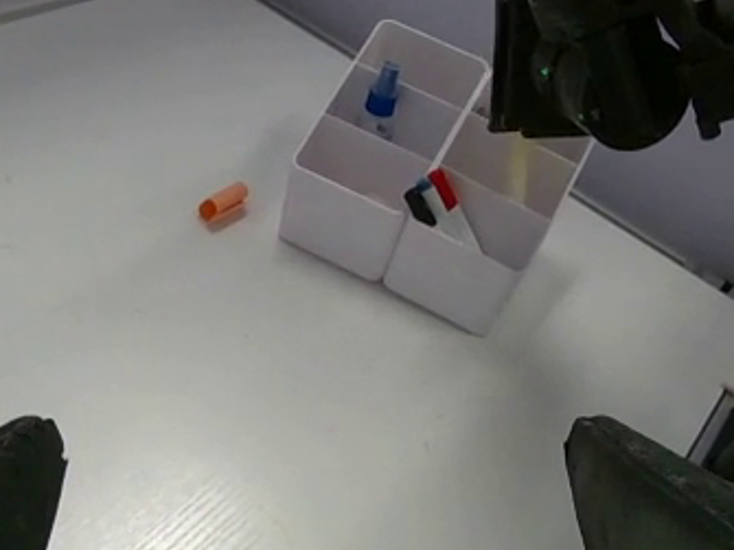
[request] quick check: pixel (441, 516) or pixel (583, 371) closer to cam?
[reply] Pixel (441, 516).
[request] What's the depth of pixel (557, 7) in this frame?
[reply] 41.0cm.
[request] Along the viewing direction, how far away is pixel (161, 384)?
[reply] 53.7cm.
[request] Estimate the true distance between pixel (441, 516) and pixel (557, 7).
[reply] 29.8cm.
[request] How far back from the lens is pixel (625, 143)?
[reply] 44.4cm.
[request] Measure how far pixel (161, 384) and pixel (660, 419) are from each other.
[reply] 36.9cm.
[request] Pixel (660, 419) vs pixel (242, 154), which is nearer the lens?
[reply] Pixel (660, 419).
